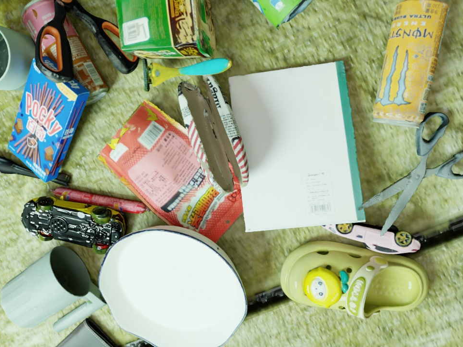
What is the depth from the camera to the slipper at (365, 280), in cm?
57.6
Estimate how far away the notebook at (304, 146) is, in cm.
57.2
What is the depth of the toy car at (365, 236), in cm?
57.6
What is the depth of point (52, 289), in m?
0.619
